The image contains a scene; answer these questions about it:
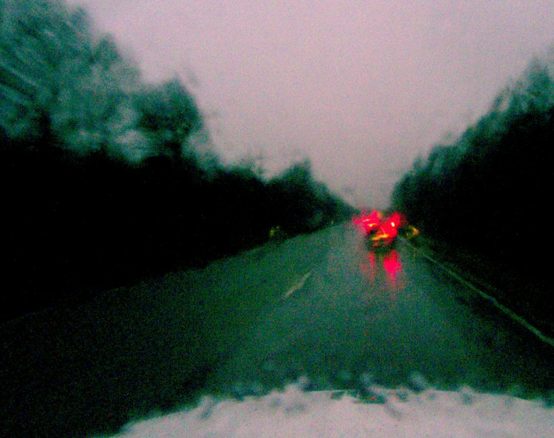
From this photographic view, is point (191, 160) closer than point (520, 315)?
No

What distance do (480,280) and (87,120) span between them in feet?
73.0

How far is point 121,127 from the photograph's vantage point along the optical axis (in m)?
22.0

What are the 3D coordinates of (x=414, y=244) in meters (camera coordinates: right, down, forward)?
(9.20, 1.69, 29.99)

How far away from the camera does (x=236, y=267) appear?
15.0m

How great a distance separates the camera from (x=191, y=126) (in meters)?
35.5

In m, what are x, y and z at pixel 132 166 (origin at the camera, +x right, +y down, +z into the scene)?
(-6.90, -2.61, 25.06)

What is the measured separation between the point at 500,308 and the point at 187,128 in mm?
30716

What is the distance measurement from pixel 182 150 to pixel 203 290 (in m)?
26.5

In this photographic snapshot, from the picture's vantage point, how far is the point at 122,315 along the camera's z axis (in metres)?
8.07

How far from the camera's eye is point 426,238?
29.4m

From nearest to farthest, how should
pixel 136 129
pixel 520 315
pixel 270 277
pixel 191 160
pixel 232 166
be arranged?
pixel 520 315 → pixel 270 277 → pixel 136 129 → pixel 191 160 → pixel 232 166

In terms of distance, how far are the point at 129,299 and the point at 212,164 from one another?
81.3 feet

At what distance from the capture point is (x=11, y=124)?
52.5 ft

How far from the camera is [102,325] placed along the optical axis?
24.1 feet

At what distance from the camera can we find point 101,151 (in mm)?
21637

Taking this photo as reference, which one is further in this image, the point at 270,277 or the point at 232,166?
the point at 232,166

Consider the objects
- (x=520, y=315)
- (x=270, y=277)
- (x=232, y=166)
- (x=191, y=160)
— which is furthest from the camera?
(x=232, y=166)

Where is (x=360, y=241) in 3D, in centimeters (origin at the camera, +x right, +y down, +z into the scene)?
(433, 113, 2339)

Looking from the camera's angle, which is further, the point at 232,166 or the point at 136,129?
the point at 232,166

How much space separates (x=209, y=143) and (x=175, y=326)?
113ft

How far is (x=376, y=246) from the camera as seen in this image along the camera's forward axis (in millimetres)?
23347

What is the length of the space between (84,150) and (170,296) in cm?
1302
